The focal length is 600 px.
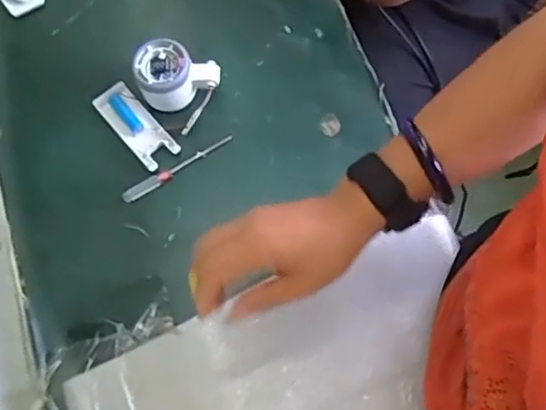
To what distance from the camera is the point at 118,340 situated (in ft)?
1.826

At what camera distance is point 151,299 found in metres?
0.571

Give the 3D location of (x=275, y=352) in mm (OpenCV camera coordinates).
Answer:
(2, 132, 536)

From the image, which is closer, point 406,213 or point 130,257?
point 406,213

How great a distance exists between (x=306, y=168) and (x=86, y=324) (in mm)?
264

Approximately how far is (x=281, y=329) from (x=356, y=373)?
0.250 feet

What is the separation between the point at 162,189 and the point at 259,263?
225mm

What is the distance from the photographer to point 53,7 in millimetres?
682

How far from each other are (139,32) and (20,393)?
15.26 inches

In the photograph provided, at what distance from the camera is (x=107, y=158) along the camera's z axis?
0.617 meters

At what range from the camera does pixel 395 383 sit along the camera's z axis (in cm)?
52.5

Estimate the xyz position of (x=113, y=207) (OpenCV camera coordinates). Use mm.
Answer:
(-161, 3, 603)

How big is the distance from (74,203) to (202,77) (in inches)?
7.16

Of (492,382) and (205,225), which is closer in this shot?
(492,382)

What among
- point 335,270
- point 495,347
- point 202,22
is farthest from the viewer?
point 202,22

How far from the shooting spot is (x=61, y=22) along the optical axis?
2.212ft

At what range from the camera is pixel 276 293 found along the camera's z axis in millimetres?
416

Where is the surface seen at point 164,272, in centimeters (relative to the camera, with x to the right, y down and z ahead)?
(-10.5, 6.5, 58.1)

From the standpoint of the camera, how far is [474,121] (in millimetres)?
383

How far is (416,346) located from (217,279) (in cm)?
21.7

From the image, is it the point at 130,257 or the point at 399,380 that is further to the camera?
the point at 130,257

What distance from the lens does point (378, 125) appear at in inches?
24.08

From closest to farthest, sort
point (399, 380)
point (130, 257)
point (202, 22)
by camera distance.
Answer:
point (399, 380) → point (130, 257) → point (202, 22)
